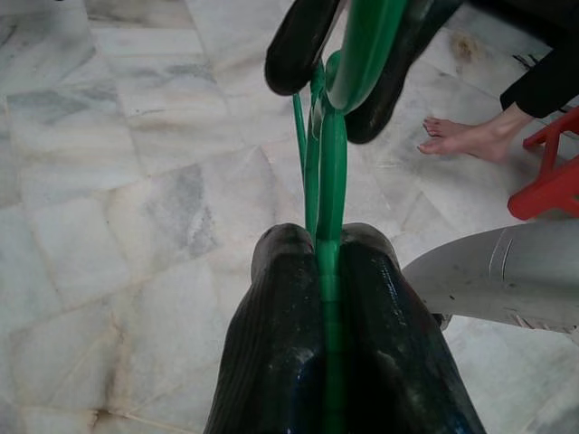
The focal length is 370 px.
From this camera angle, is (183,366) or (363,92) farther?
(183,366)

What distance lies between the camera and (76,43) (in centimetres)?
107.6

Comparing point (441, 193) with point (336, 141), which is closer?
point (336, 141)

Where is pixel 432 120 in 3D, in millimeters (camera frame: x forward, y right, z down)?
(1178, 451, -304)

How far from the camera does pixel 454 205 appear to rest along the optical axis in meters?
1.057

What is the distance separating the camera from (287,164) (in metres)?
1.019

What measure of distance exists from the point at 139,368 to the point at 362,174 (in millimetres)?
738

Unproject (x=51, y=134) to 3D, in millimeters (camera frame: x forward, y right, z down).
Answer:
(936, -622, -208)

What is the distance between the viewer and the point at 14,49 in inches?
40.54

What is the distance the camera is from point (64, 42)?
3.513 ft

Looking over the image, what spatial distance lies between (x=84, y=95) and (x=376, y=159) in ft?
2.766

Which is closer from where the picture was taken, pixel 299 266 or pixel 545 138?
pixel 299 266

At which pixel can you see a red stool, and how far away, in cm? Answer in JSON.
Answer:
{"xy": [548, 176], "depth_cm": 97.8}

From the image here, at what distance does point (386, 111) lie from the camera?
0.112 m

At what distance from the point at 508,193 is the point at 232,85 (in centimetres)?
90.5

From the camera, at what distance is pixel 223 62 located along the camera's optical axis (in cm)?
114.2

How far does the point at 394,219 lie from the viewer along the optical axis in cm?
100.1

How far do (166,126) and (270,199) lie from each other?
35.7cm
